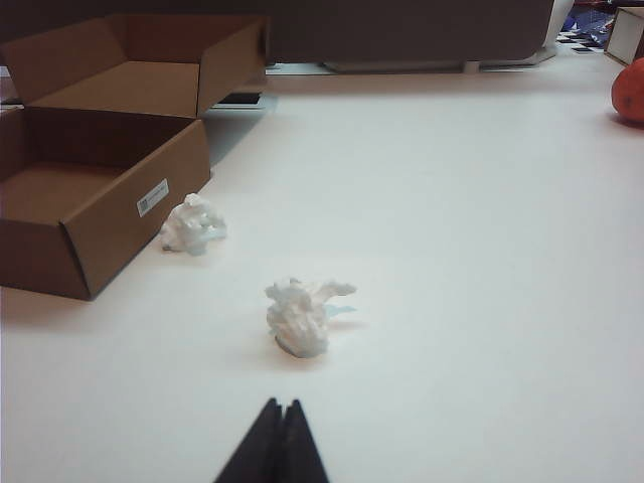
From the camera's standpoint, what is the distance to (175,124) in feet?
1.414

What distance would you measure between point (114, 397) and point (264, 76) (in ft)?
1.925

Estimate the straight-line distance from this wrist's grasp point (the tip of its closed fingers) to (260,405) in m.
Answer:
0.159

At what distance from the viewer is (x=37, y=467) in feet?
0.715

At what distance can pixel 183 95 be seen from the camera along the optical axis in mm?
479

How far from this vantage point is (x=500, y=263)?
0.338 m

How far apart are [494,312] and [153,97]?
15.46 inches

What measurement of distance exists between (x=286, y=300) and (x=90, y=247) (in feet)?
0.459

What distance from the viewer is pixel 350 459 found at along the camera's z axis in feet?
0.719

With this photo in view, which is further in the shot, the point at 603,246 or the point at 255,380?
the point at 603,246

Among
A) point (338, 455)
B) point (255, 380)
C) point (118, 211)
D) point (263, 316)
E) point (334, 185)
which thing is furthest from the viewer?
point (334, 185)

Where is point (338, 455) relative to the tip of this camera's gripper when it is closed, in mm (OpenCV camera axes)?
(14, 66, 125)

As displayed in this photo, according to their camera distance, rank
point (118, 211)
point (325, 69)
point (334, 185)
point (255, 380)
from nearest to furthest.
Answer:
point (255, 380) < point (118, 211) < point (334, 185) < point (325, 69)

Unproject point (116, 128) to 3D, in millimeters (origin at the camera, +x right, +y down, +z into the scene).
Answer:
(-207, -109, 450)

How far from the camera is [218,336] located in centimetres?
28.4

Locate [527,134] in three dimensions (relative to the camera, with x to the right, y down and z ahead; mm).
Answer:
(230, -122, 528)

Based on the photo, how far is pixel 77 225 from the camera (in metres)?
0.286

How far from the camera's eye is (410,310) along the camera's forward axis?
0.983 feet

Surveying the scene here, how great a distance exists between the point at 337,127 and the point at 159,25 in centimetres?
26.1

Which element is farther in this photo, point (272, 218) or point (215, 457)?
point (272, 218)

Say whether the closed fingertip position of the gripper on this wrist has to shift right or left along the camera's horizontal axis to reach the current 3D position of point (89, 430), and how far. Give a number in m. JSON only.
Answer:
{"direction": "left", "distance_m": 0.113}

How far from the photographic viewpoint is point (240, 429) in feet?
0.765

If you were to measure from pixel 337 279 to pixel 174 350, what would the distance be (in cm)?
11.8

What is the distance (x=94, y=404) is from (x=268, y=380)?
9.3 cm

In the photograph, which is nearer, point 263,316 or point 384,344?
point 384,344

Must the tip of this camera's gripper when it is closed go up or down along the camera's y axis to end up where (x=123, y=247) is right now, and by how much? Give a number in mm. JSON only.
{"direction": "up", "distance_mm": 32}

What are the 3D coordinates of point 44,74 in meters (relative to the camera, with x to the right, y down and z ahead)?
(-0.298, -0.174, 0.483)
